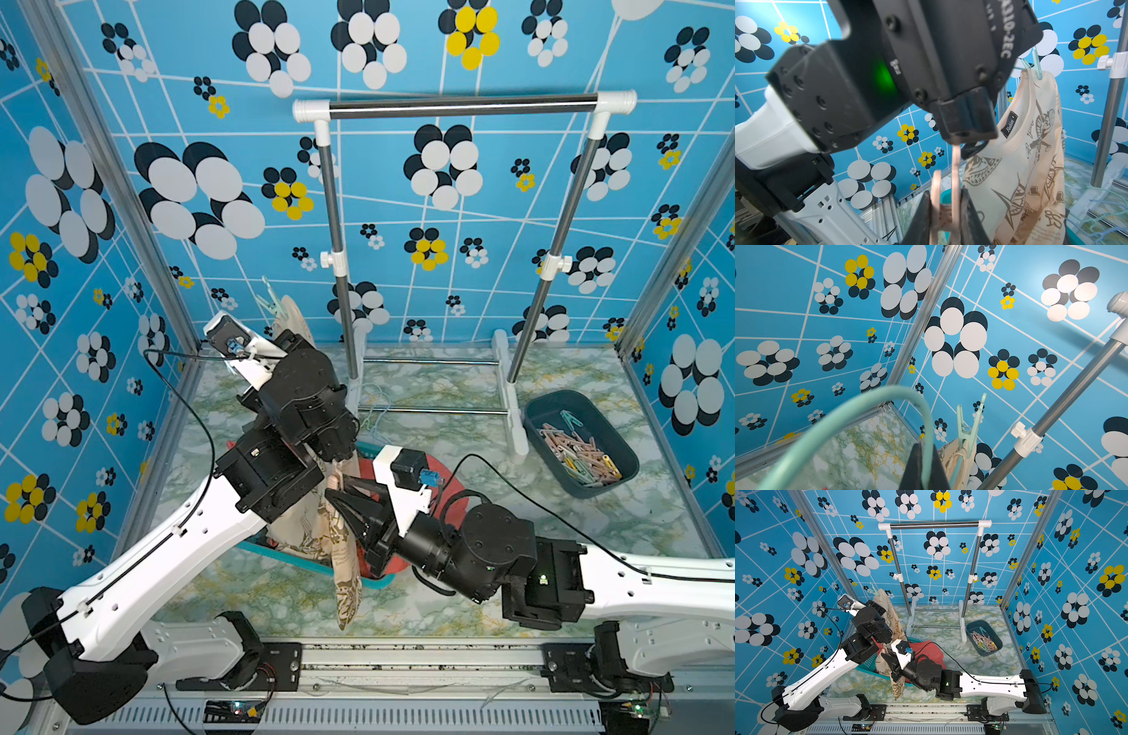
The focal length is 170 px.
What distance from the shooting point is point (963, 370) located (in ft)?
2.043

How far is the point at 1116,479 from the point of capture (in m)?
0.459

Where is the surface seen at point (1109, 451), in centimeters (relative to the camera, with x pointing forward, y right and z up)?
(45.6, 42.2, -18.5)

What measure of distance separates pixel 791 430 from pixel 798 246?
501 millimetres

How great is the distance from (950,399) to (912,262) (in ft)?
1.496

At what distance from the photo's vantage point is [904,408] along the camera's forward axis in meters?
0.788

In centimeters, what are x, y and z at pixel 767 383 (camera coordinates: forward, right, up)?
(38.5, -38.4, -3.4)

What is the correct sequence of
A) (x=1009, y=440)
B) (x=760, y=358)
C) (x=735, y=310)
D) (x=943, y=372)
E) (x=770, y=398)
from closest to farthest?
(x=735, y=310) < (x=760, y=358) < (x=770, y=398) < (x=1009, y=440) < (x=943, y=372)

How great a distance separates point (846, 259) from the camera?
0.350m

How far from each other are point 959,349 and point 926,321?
16.4cm

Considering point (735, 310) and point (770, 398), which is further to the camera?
point (770, 398)

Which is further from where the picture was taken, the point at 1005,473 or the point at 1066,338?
the point at 1066,338

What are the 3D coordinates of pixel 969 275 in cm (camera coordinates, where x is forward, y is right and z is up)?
(56.1, 12.2, 28.6)

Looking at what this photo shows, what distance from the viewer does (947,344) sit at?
0.637m

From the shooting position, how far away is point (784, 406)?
0.456 metres

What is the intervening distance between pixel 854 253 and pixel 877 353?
319mm

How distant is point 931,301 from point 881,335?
21.6 cm

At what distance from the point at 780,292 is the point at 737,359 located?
0.152m

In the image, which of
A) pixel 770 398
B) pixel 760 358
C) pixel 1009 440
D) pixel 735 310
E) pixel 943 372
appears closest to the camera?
pixel 735 310

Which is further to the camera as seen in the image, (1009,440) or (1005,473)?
(1009,440)

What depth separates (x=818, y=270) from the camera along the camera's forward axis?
0.324m

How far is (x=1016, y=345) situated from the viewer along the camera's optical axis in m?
0.527

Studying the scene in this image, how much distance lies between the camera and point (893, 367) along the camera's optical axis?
2.450 feet
